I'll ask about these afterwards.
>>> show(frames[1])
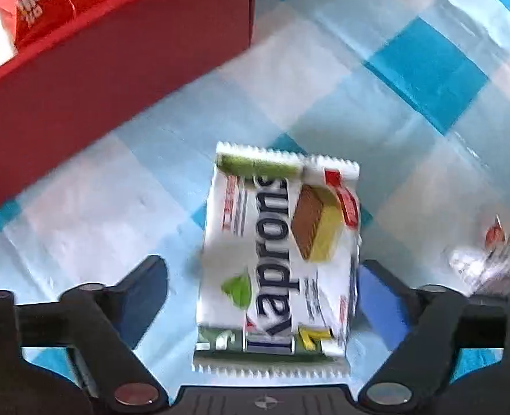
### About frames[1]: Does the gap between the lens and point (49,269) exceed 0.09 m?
Yes.

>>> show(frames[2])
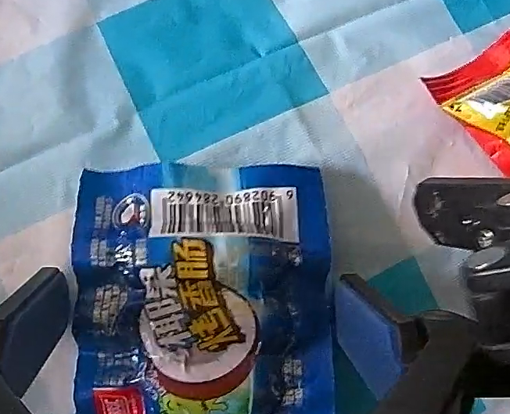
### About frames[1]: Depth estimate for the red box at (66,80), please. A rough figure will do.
0.14 m.

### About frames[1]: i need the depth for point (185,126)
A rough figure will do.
0.19 m.

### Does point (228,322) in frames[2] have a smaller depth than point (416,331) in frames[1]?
No.

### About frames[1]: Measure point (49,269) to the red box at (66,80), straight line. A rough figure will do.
0.08 m.

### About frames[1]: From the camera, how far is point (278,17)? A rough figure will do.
0.21 m.

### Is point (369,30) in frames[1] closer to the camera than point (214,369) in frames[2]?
No.

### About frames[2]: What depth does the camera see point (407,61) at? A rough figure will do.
0.18 m.

